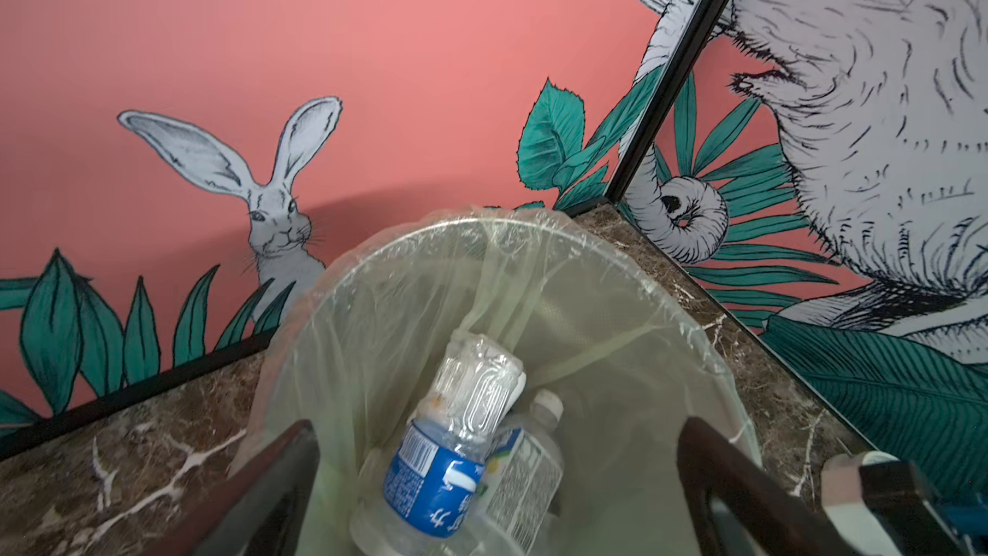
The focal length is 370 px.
- fingertip move to the blue-and-white label @ (430, 479) (centimeters): 4.3 left, 17.4 down and 9.5 forward
